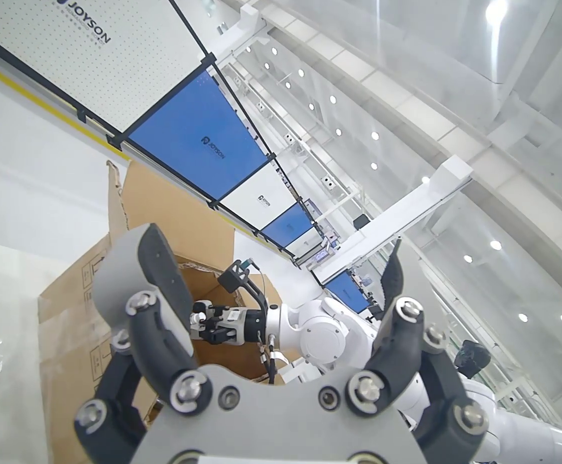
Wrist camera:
[INFO] the point at x=62, y=233 distance from viewpoint: 1.11 m
[INFO] depth of the point at x=358, y=91: 7.22 m
[INFO] nearer item, the point at x=503, y=217 vs the point at x=511, y=127: The point at x=511, y=127
[INFO] the point at x=19, y=176 depth from viewpoint: 1.08 m
[INFO] camera depth of the point at x=445, y=42: 4.70 m
[INFO] the point at x=422, y=107 z-depth: 5.99 m
